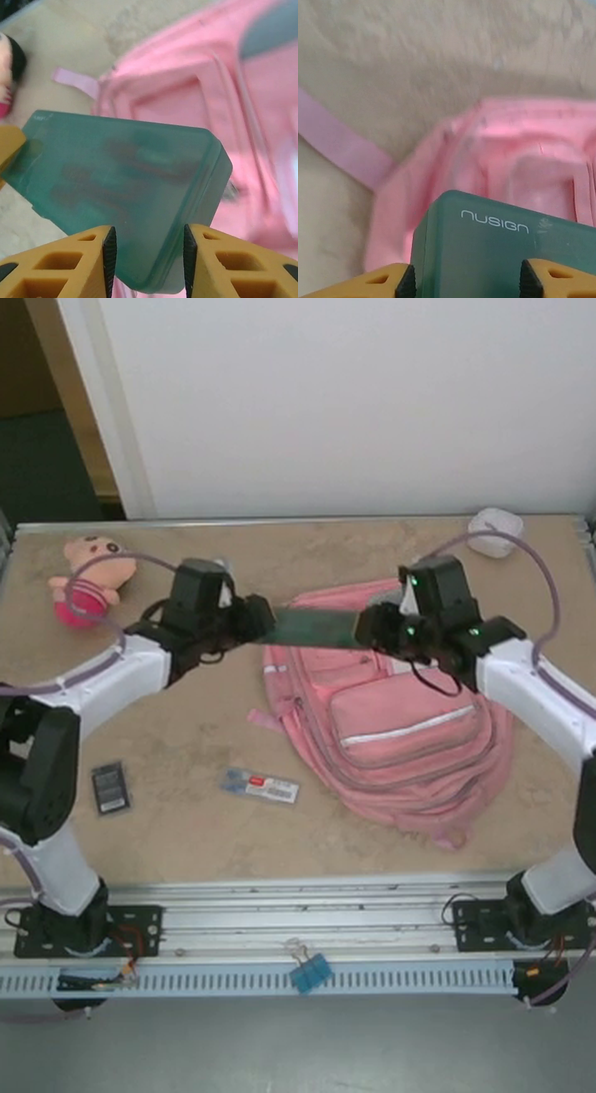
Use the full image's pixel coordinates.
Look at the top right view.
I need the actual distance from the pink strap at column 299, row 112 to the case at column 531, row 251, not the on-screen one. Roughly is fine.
167 millimeters
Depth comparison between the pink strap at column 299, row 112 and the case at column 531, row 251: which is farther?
the pink strap
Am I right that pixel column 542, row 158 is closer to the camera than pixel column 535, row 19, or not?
yes
